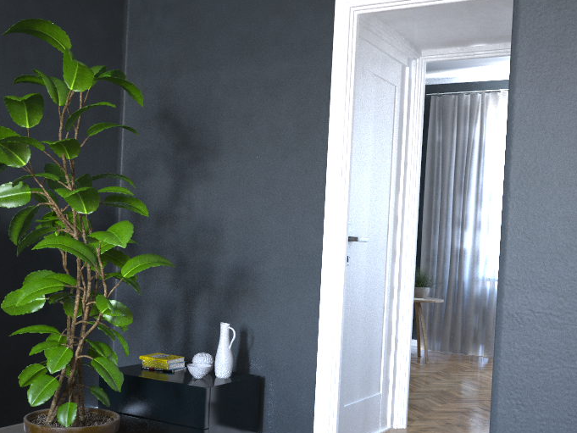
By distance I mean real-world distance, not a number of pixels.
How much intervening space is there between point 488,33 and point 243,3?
1.31 meters

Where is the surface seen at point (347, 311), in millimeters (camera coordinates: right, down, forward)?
(305, 489, 3842)

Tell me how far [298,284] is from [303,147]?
68cm

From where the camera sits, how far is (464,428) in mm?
4465

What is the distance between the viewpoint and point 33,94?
10.1 feet

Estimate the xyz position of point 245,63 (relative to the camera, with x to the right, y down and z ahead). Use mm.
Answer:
(-225, -797, 3985)

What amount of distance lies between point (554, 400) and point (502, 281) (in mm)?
352

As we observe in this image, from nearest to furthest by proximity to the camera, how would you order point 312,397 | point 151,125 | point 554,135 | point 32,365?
point 554,135 < point 32,365 < point 312,397 < point 151,125

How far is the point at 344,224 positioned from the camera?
362cm

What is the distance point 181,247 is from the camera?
13.5 ft

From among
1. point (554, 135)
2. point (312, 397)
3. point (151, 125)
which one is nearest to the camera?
point (554, 135)

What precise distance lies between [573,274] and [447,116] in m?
6.32

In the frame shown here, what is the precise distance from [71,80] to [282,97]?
1.18 metres

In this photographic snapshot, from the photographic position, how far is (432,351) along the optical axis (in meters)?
8.06

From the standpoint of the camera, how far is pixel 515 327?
2084 mm

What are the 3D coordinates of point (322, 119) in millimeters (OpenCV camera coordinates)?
(167, -473, 3732)

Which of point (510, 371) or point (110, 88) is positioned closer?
point (510, 371)

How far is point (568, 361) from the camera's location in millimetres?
2008

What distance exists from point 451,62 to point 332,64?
4359 mm

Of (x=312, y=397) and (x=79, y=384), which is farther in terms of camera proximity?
(x=312, y=397)

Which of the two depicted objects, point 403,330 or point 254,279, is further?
point 403,330

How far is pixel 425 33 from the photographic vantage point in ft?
13.5

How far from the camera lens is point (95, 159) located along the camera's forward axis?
4.21 m
